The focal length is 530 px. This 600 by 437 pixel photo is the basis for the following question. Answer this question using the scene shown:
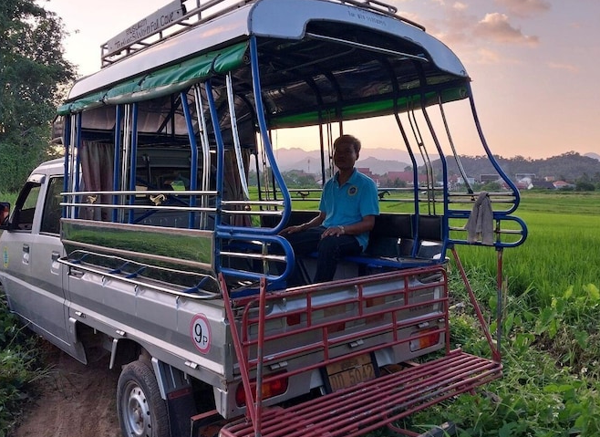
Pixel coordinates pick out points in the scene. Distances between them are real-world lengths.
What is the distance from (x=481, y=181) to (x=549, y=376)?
1736 mm

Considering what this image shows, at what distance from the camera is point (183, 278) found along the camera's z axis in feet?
10.9

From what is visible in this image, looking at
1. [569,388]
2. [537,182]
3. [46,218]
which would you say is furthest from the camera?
[537,182]

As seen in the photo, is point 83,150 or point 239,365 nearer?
point 239,365

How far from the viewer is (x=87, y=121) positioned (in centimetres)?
470

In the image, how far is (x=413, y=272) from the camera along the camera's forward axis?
3573mm

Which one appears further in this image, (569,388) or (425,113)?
(425,113)

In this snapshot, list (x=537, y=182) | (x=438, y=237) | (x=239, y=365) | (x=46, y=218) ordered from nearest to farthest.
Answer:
(x=239, y=365)
(x=438, y=237)
(x=46, y=218)
(x=537, y=182)

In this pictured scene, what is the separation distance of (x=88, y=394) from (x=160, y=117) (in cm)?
268

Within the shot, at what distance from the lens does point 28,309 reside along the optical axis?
5228mm

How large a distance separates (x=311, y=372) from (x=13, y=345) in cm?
367

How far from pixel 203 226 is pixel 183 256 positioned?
469 mm

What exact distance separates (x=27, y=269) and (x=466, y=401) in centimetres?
415

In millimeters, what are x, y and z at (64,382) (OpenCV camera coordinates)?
(-2161, 1504, 4938)

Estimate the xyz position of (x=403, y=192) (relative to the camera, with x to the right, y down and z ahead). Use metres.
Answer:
(0.96, -0.25, 4.95)

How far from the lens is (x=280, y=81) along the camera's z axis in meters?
4.98

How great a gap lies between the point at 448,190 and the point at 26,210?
410 cm

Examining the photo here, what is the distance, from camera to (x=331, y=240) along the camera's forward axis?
406cm

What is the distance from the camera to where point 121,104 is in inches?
152

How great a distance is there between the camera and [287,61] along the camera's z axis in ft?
14.6

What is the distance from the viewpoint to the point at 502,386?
13.3 ft

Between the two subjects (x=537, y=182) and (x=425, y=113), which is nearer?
(x=425, y=113)

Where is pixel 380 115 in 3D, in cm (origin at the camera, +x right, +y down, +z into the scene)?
(74, -94, 485)
